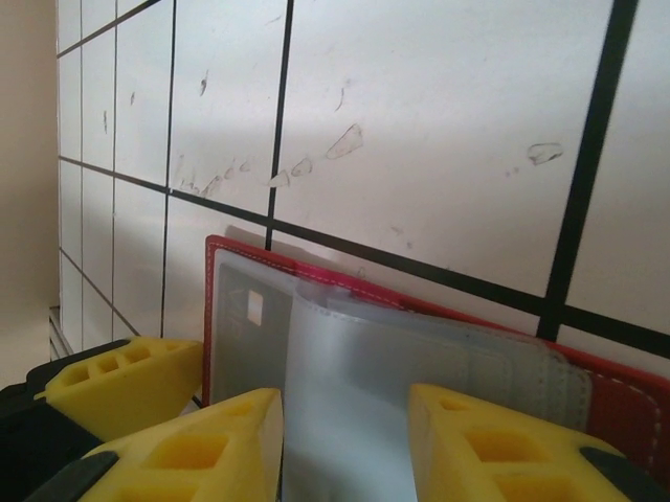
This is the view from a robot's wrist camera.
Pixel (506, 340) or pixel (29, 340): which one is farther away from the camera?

Pixel (29, 340)

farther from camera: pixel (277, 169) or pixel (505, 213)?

Pixel (277, 169)

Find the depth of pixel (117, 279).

30.0 centimeters

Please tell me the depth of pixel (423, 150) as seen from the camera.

10.1 centimeters

